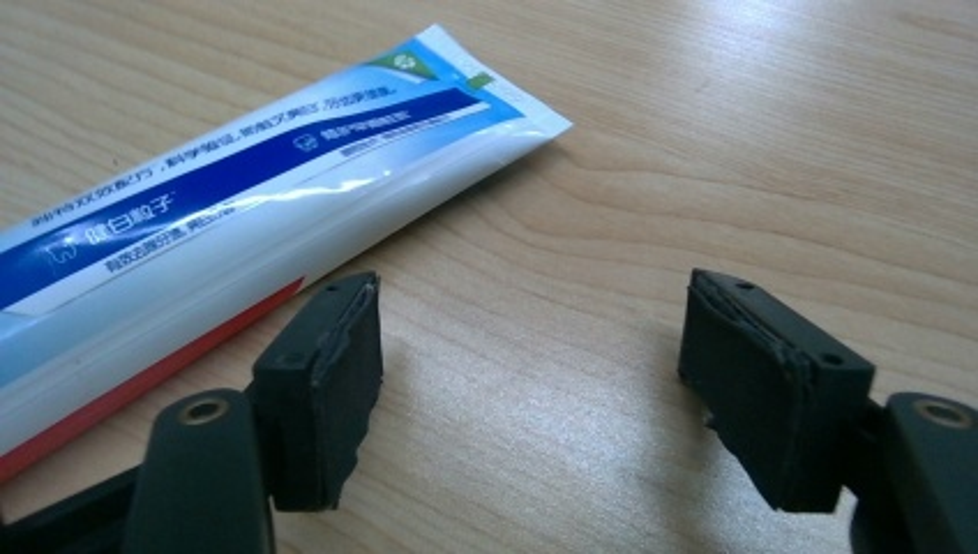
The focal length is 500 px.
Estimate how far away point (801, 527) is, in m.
0.091
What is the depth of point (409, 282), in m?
0.120
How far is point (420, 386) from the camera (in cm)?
10.7
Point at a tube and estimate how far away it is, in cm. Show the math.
Location: (231, 218)
Edge pixels: (186, 143), (284, 300)
Size in the image = sqrt((284 - 186)^2 + (300 - 143)^2) = 185 px
True size: about 3.8 cm
Distance = focal length * true size / size in the image = 500 * 3.8 / 185 = 10.3 cm
